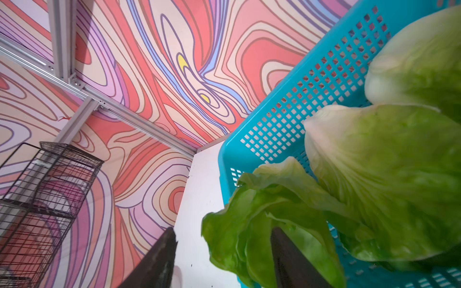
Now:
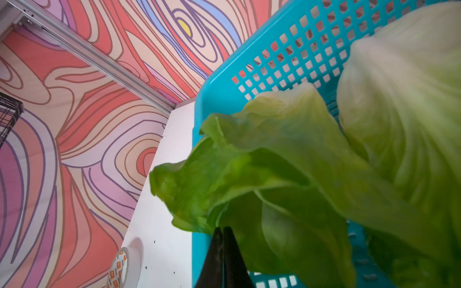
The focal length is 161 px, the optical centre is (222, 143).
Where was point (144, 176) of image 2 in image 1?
[174, 213]
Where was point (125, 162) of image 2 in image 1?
[160, 201]
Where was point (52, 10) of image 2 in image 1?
[116, 97]
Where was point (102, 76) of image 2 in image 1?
[143, 135]
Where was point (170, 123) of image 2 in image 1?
[193, 165]
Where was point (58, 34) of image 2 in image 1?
[118, 112]
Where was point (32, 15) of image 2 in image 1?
[104, 103]
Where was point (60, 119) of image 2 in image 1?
[115, 171]
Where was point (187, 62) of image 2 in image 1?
[206, 118]
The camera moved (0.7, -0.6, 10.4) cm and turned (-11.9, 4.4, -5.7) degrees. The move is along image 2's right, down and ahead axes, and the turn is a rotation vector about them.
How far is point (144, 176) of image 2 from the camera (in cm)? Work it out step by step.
Match in image 1: (174, 213)
Lens distortion: small, but non-square pixels can throw off triangulation
Estimated depth ≈ 51.9 cm
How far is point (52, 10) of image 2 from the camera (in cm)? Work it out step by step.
Match in image 1: (116, 97)
Lens distortion: small, but non-square pixels can throw off triangulation
Estimated depth ≈ 35.1 cm
